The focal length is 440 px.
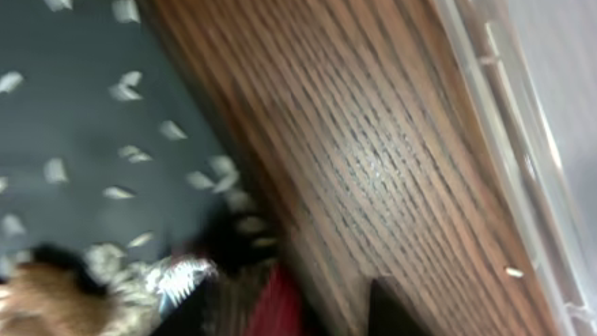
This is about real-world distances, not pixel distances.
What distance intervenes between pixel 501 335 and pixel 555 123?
0.230ft

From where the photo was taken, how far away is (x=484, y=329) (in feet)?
0.479

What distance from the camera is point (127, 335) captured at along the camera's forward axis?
12.8 cm

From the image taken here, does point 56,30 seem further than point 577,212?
No

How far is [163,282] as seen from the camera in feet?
0.420

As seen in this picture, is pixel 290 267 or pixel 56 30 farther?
pixel 290 267

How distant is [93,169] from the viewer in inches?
4.73

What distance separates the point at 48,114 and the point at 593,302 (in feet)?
0.571

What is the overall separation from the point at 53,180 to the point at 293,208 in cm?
6.7

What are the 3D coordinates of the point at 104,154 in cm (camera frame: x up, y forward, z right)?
(0.4, 12.0, -5.3)

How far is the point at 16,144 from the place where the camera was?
117 millimetres

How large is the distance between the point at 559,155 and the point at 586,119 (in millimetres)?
13

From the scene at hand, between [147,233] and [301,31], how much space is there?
0.233 feet

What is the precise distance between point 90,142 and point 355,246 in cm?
8.1

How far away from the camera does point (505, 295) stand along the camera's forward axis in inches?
5.66

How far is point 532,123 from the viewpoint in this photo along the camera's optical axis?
5.11 inches

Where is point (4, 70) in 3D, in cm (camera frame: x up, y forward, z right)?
(2.6, 11.3, -7.7)

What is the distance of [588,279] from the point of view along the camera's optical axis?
0.469 ft

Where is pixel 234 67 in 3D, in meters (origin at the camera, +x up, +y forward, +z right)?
(0.028, 0.121, -0.018)

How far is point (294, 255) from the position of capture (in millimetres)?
132
